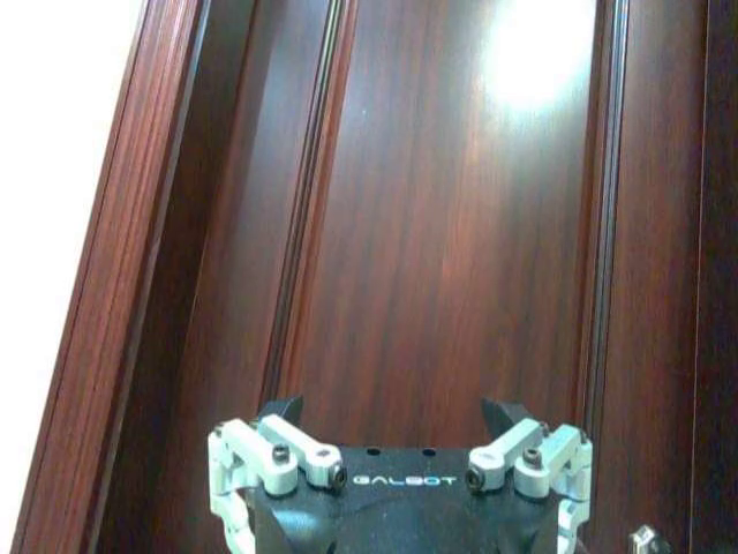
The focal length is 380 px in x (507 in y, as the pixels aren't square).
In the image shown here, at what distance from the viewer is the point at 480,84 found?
0.510 m

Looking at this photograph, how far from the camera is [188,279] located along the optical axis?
430 mm

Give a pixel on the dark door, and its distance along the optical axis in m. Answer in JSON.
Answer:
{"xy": [461, 231], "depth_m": 0.485}

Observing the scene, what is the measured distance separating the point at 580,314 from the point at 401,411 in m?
0.240

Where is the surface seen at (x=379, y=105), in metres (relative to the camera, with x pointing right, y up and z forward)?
(0.012, 0.180, 0.513)

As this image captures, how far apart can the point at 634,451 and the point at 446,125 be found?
38.0cm

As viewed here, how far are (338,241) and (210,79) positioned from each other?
0.206 metres

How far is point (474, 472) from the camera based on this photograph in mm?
118

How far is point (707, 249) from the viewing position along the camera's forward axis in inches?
17.78

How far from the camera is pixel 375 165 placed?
1.647 ft

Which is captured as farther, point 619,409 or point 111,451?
point 619,409

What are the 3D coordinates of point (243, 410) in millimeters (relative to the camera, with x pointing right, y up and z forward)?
(-156, -119, 458)

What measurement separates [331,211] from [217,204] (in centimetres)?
14.1

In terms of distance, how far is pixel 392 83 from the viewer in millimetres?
516

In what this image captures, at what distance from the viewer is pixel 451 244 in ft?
1.587

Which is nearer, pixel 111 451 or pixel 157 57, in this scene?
pixel 111 451

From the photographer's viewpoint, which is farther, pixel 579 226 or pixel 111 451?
pixel 579 226

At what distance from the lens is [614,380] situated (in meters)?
0.450
